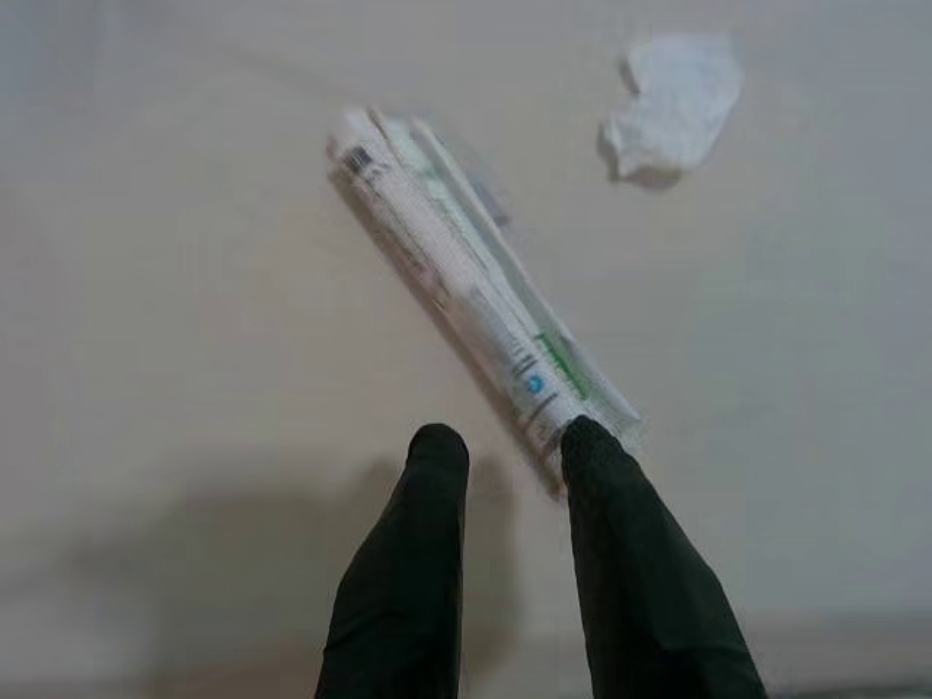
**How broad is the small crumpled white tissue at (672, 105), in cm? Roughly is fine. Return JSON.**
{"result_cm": 3}

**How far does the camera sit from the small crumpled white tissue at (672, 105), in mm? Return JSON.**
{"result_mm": 199}

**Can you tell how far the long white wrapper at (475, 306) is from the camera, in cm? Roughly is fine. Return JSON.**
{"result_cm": 17}

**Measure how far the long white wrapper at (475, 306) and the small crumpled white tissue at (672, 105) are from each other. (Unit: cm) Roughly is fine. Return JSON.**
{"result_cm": 10}

